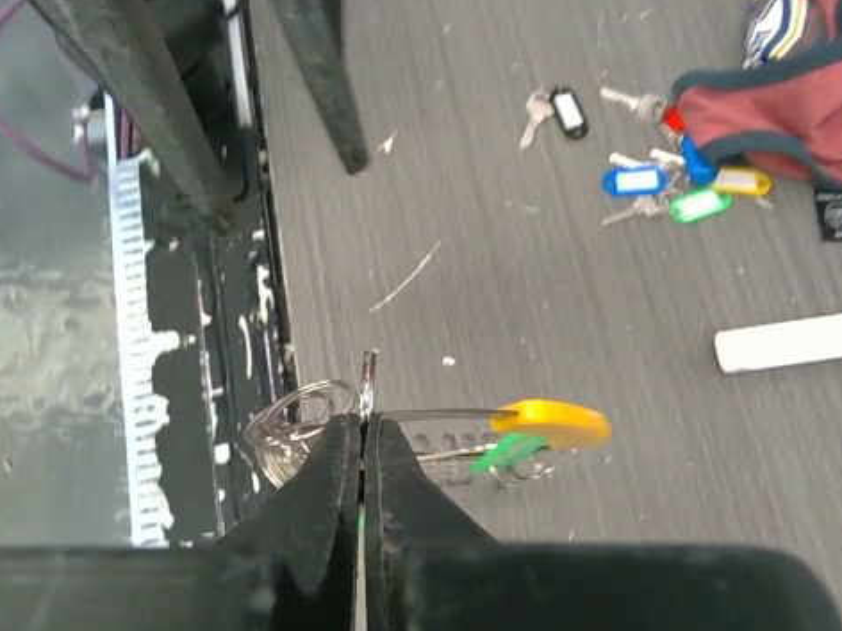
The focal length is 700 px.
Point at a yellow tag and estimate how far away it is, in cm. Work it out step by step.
Position in the image: (734, 180)
Endpoints: (717, 178), (770, 184)
Size in pixels = √((770 - 717)² + (184 - 178)²) = 53 px
True size ≈ 4.0 cm
Depth = focal length × true size / size in pixels = 700 × 4.0 / 53 = 52.8 cm
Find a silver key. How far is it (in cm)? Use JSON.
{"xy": [539, 109], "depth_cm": 56.8}
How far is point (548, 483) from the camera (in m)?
0.496
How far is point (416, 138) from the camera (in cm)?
57.4
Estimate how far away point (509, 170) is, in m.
0.559
